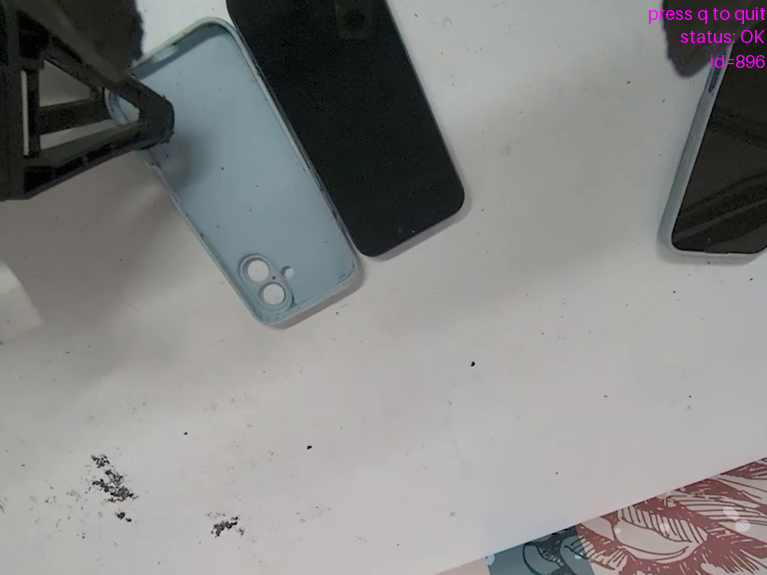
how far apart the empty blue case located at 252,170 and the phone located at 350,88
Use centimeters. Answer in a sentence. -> The phone located at 350,88 lies at a distance from the empty blue case located at 252,170 of about 7.1 centimeters.
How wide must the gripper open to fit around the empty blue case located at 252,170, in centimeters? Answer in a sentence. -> The true width of the empty blue case located at 252,170 is 7.8 centimeters.
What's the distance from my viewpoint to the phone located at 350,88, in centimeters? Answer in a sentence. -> Relative to the camera, the phone located at 350,88 sits at a depth of 28.0 centimeters.
